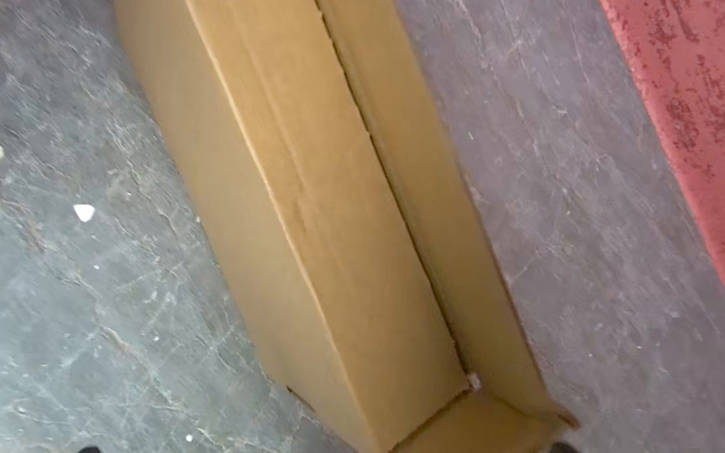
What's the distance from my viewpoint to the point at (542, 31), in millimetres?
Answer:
Approx. 402mm
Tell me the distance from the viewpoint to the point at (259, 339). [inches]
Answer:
Approx. 9.3in
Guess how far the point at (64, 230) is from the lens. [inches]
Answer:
Approx. 8.4in
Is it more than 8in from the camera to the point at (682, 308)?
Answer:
Yes
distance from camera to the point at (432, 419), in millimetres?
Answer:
Approx. 142mm
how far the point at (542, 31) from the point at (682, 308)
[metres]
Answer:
Approx. 0.277m
